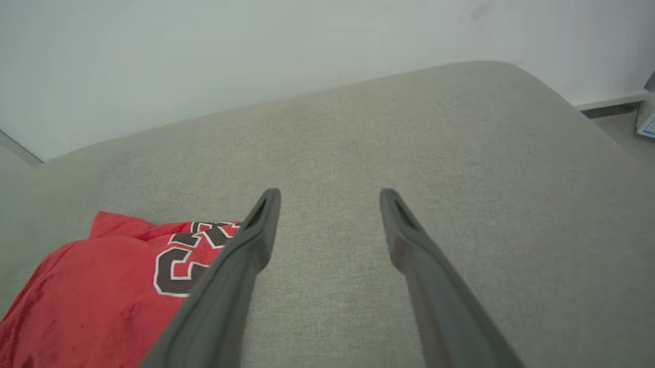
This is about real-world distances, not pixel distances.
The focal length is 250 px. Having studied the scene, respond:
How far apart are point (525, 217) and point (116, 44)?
2.744 feet

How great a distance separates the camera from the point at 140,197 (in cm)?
34.5

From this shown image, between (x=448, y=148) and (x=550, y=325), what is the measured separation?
0.184m

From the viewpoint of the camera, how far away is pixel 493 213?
8.86 inches

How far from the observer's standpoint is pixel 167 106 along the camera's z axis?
682mm

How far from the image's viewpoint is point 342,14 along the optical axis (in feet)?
1.732

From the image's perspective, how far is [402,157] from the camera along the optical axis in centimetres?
29.0

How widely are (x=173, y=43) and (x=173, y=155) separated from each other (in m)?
0.341

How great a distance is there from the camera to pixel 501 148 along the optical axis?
0.272 meters

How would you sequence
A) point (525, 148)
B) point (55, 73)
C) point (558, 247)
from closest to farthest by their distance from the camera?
point (558, 247) < point (525, 148) < point (55, 73)

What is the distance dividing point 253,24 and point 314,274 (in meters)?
0.556

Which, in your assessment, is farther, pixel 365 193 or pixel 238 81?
pixel 238 81

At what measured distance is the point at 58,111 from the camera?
2.275ft

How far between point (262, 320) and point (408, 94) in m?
0.349

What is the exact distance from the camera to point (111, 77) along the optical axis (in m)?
0.623

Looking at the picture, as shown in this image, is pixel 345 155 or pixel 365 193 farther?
pixel 345 155

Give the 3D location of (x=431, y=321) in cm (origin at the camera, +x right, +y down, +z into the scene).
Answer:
(2.6, 3.5, 6.1)

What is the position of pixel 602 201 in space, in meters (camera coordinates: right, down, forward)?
(0.246, 0.018, 0.211)

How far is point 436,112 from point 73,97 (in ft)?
3.036

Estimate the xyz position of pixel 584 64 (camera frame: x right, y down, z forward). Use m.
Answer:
(0.643, -0.292, 0.587)

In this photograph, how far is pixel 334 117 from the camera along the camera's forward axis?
37.6cm

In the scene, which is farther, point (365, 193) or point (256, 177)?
point (256, 177)

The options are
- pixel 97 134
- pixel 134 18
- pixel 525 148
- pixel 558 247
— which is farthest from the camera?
pixel 97 134
